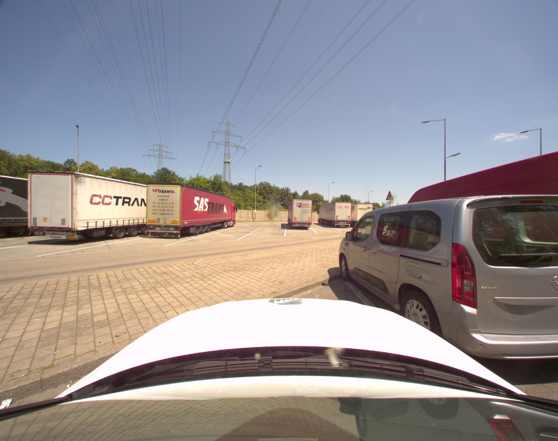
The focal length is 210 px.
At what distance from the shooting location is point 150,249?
1094cm

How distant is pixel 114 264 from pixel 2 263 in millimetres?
4434

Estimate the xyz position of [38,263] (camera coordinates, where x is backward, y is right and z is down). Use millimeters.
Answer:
(-7347, -8602, 1542)

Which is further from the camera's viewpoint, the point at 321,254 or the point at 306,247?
the point at 306,247

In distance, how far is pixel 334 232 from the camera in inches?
915

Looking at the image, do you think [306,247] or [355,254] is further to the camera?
[306,247]

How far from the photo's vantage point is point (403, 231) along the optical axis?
2.88 metres

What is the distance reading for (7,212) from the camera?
44.0ft

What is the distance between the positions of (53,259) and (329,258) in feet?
34.8

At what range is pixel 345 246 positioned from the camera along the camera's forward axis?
5045mm

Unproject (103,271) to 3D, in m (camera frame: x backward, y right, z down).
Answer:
(-5.35, -4.60, 1.33)

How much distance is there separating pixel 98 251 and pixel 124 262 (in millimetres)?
4400

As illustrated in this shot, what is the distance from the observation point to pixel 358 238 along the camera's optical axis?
468cm

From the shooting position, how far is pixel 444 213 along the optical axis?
2.24 m

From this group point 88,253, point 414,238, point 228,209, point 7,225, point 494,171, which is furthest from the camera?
point 228,209

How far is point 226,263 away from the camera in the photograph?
6.61m

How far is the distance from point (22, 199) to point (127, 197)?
6.54 metres

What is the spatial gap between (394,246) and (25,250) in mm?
15823

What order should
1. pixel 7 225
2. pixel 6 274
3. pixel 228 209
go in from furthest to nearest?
pixel 228 209
pixel 7 225
pixel 6 274

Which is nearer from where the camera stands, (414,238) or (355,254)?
(414,238)

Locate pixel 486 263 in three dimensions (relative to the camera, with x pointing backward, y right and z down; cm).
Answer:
(-206, 201, 43)

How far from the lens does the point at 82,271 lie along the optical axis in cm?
598

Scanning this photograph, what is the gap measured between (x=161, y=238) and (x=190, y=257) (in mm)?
8866
